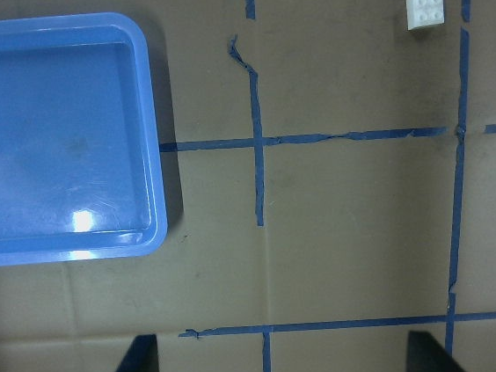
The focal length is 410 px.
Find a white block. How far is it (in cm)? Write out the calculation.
Pixel: (425, 7)
Opposite edges: (407, 13), (443, 8)
Apparent span = sqrt((443 - 407)**2 + (13 - 8)**2) = 36 px
Physical span ~ 3.7 cm
Distance = focal length * physical span / apparent span = 410 * 3.7 / 36 = 42.1 cm
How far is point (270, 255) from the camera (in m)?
0.50
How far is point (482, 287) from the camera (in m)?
0.51
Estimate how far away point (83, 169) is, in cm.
47.7
